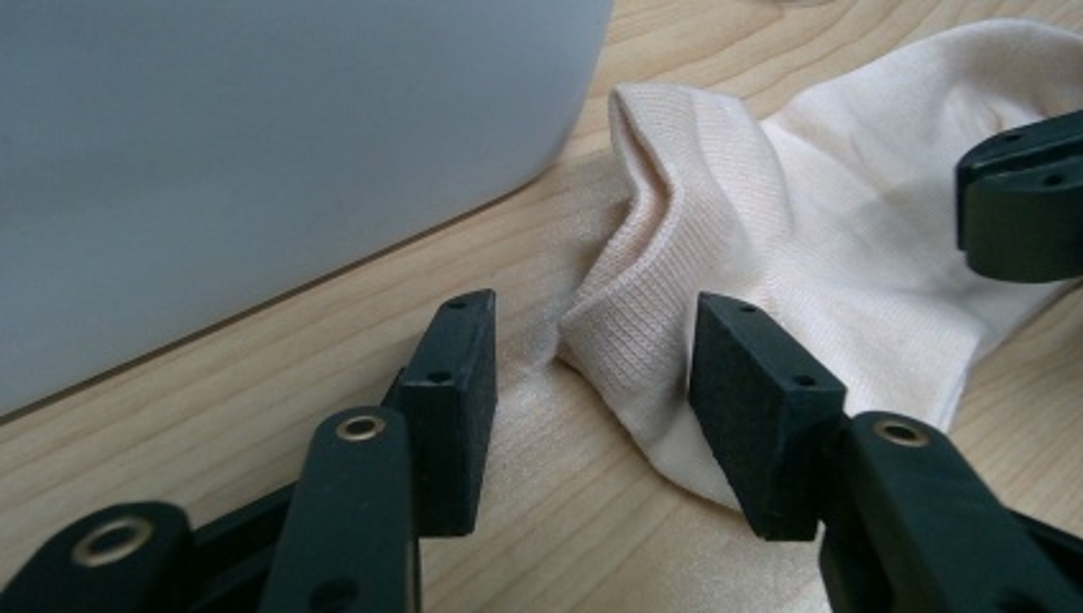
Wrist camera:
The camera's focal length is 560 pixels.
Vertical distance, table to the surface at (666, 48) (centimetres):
0.0
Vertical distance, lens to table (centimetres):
10.4
